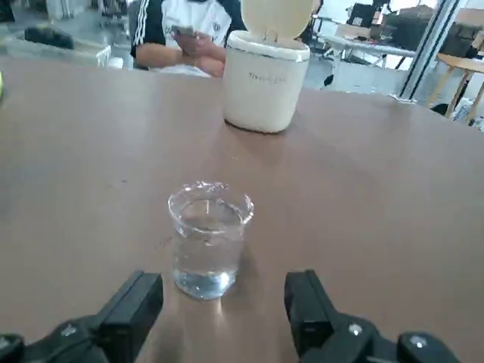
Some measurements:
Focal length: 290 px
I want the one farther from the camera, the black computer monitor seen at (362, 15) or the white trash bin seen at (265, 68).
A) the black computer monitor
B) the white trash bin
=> A) the black computer monitor
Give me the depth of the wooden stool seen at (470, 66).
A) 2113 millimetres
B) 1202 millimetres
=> A) 2113 millimetres
